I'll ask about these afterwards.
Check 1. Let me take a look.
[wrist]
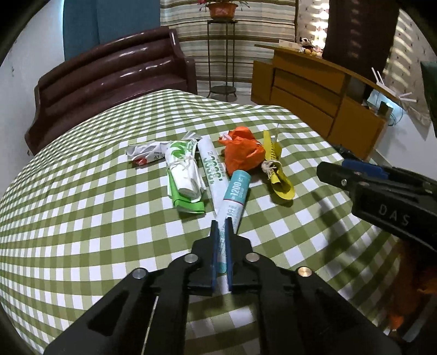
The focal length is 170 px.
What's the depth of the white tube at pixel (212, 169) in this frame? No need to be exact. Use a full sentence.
Seen from the camera, the white tube at pixel (212, 169) lies at a depth of 17 centimetres.
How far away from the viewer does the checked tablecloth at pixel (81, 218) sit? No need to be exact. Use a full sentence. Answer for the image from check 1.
The camera is separated from the checked tablecloth at pixel (81, 218) by 14 centimetres.
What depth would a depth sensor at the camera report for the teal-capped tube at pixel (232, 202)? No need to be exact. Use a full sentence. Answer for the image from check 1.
Looking through the camera, the teal-capped tube at pixel (232, 202) is about 14 centimetres away.
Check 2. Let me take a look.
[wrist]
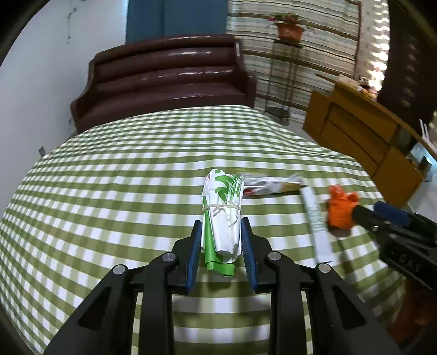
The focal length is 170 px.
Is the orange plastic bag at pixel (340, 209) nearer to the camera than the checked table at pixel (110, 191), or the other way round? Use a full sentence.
Of the orange plastic bag at pixel (340, 209) and the checked table at pixel (110, 191), the one nearer the lens is the orange plastic bag.
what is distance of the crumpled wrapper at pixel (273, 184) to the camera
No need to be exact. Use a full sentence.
The camera sees the crumpled wrapper at pixel (273, 184) at a depth of 19 centimetres.
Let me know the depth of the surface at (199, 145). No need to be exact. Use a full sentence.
The estimated depth of the surface at (199, 145) from the camera is 29 centimetres.
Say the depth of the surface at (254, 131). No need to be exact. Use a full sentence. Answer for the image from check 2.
The estimated depth of the surface at (254, 131) from the camera is 34 centimetres.
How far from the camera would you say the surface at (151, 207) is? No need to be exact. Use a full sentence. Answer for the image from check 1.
The depth at the surface at (151, 207) is 15 centimetres.
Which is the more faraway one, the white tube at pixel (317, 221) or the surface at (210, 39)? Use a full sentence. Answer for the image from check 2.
When the white tube at pixel (317, 221) and the surface at (210, 39) are compared by camera distance, the farther is the surface at (210, 39).
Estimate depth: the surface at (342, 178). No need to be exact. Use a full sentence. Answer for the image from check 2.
The picture puts the surface at (342, 178) at a depth of 22 centimetres.
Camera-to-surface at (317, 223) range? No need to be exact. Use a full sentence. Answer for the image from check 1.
The surface at (317, 223) is at a depth of 14 centimetres.
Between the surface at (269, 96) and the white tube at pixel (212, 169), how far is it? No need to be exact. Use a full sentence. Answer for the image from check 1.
The estimated distance from the surface at (269, 96) to the white tube at pixel (212, 169) is 160 centimetres.
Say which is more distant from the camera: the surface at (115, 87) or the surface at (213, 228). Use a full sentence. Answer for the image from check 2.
Out of the surface at (115, 87) and the surface at (213, 228), the one further from the camera is the surface at (115, 87).
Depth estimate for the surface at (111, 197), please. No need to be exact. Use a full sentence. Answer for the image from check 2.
In camera coordinates, the surface at (111, 197) has a depth of 18 centimetres.
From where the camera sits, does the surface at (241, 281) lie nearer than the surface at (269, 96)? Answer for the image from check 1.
Yes
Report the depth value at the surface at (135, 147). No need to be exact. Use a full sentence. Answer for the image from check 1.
The camera sees the surface at (135, 147) at a depth of 18 centimetres.
